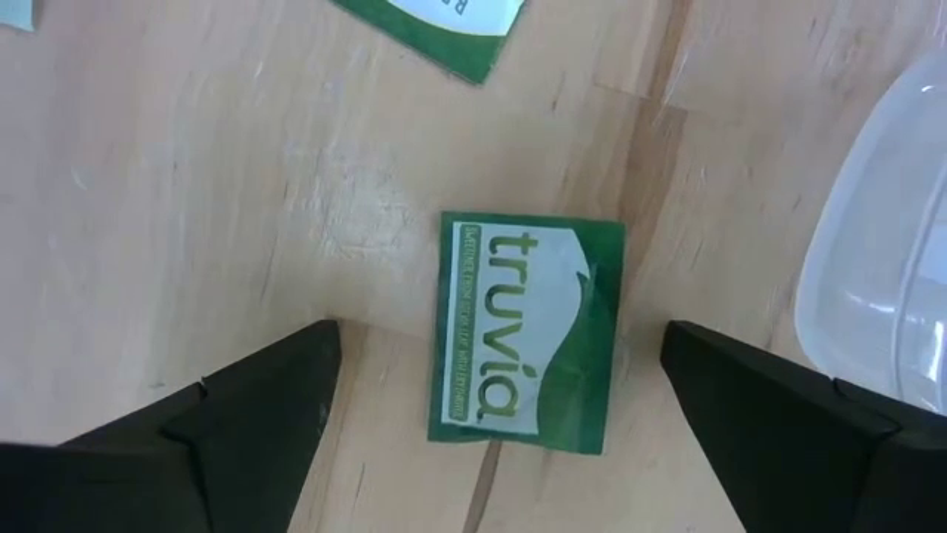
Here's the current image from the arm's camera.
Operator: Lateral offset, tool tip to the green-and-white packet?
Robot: Right: 0.1 in
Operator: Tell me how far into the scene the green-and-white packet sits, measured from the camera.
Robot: 4.2 in
